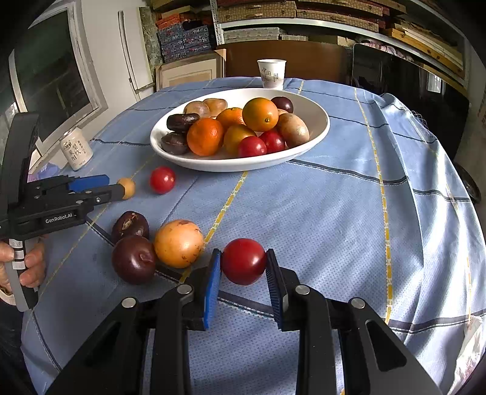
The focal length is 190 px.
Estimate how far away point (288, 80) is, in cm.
45.6
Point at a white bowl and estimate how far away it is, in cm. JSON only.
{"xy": [307, 110], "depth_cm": 25.9}
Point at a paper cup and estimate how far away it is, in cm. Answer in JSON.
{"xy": [272, 69], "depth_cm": 36.1}
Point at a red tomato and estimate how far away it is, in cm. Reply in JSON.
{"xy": [243, 259], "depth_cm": 11.3}
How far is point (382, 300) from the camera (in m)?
0.096
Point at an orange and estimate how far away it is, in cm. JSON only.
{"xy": [206, 132], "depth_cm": 19.1}
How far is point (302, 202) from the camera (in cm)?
17.4
